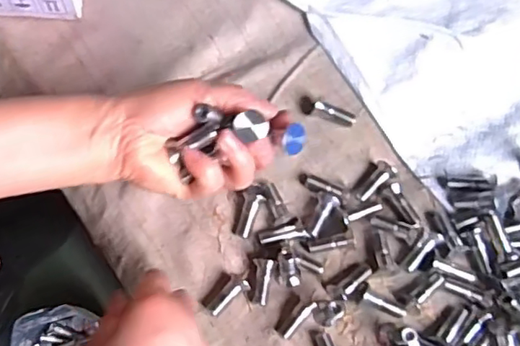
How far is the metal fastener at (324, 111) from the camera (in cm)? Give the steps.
Opposite edges: (299, 103), (356, 121)
Physical size ≈ 4.8 cm
Size in the image = sqrt((356 - 299)^2 + (121 - 103)^2) = 60 px
Focal length ≈ 560 px
Distance = focal length * physical size / size in the image = 560 * 4.8 / 60 = 44.8 cm
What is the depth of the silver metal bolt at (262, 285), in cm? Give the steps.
Opposite edges: (264, 258), (258, 306)
Physical size ≈ 3.6 cm
Size in the image = sqrt((264 - 258)^2 + (306 - 258)^2) = 48 px
Distance = focal length * physical size / size in the image = 560 * 3.6 / 48 = 42.0 cm
